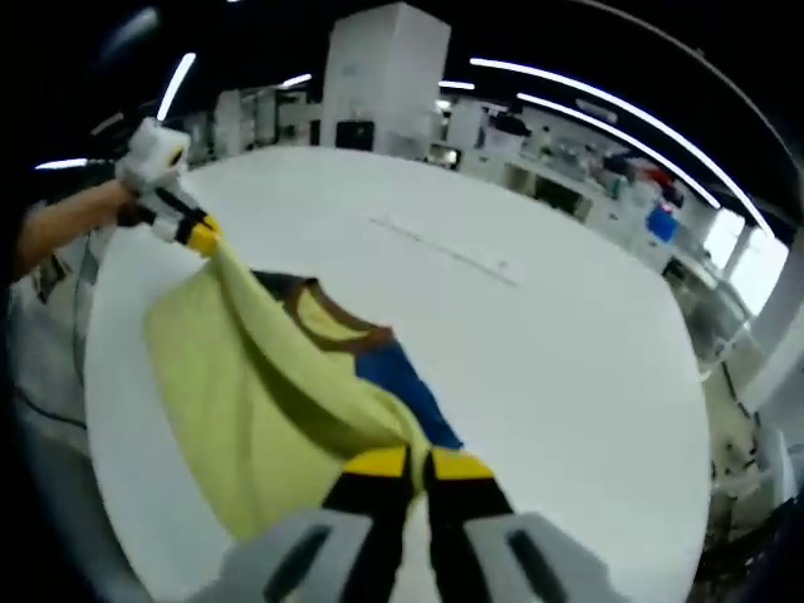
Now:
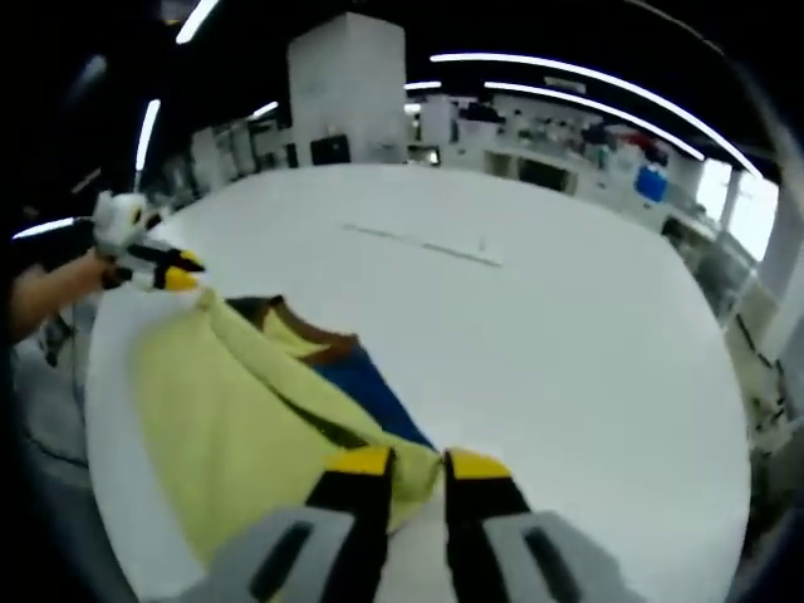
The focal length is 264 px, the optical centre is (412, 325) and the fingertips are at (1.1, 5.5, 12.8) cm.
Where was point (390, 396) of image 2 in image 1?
[421, 389]
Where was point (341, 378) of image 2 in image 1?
[372, 370]
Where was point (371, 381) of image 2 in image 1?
[404, 375]
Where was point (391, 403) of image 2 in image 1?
[422, 396]
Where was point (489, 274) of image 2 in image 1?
[503, 288]
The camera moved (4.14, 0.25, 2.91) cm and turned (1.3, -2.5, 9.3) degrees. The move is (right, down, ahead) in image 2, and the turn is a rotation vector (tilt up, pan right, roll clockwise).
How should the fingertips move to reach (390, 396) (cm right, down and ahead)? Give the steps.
Match in image 1: (421, 389)
Lens distortion: small
With the camera's turn undone = (421, 389) rotated by (-1.3, 2.5, -9.3) degrees = (443, 392)
Parallax in x = 443 - 390 = 53 px
Pixels from centre = 443 - 412 = 31 px
Depth = (focal length * move right - pixels from centre * move ahead) / parallax = (264 * 4.14 - 31 * 2.91) / 53 = (1092.96 - 90.21) / 53 = 1002.75 / 53 = 18.9 cm
Right of the camera: about -1.7 cm
Down from the camera: about 5.2 cm
Offset = (right, down, depth) - fingertips = (-1.7, 5.2, 18.9) - (1.1, 5.5, 12.8) = (-2.8, -0.3, 6.1) cm
If I closed now, would that point be between the fingertips? no
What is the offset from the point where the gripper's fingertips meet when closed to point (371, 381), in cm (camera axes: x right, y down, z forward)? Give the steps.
Match in image 1: (404, 375)
Lens distortion: small
With the camera's turn undone = (404, 375) rotated by (-1.3, 2.5, -9.3) degrees = (424, 381)
Parallax in x = 424 - 371 = 53 px
Pixels from centre = 424 - 412 = 12 px
Depth = (focal length * move right - pixels from centre * move ahead) / parallax = (264 * 4.14 - 12 * 2.91) / 53 = (1092.96 - 34.92) / 53 = 1058.04 / 53 = 20.0 cm
Right of the camera: about -3.2 cm
Down from the camera: about 4.4 cm
Offset = (right, down, depth) - fingertips = (-3.2, 4.4, 20.0) - (1.1, 5.5, 12.8) = (-4.3, -1.1, 7.2) cm
If I closed now, would that point be between the fingertips? no
